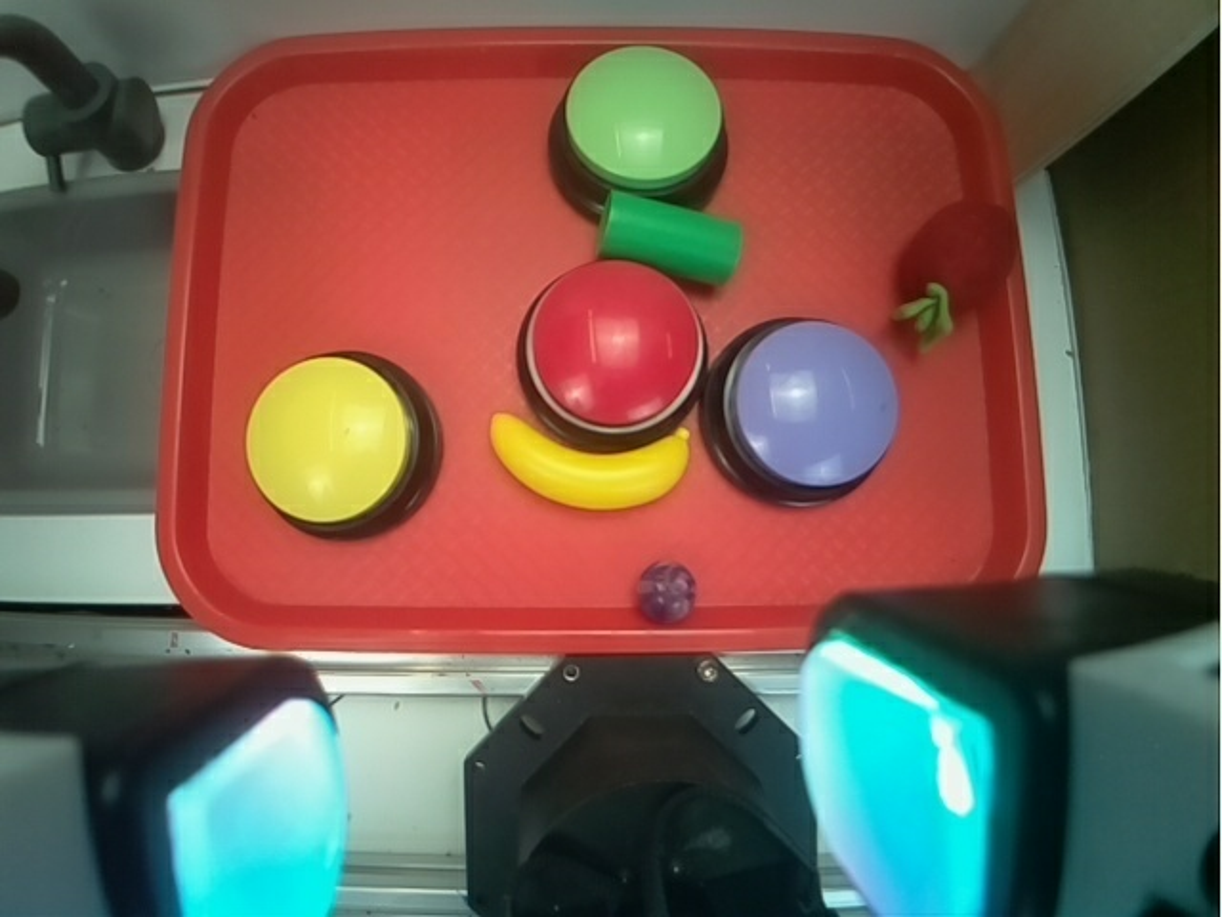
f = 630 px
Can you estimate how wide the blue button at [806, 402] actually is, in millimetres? About 74 millimetres
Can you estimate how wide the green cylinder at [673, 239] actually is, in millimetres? About 27 millimetres
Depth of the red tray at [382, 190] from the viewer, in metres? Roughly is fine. About 0.30 metres
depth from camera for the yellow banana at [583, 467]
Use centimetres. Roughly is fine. About 27 centimetres
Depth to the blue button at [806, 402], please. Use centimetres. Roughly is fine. About 26 centimetres
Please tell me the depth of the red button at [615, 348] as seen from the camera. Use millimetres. About 259 millimetres
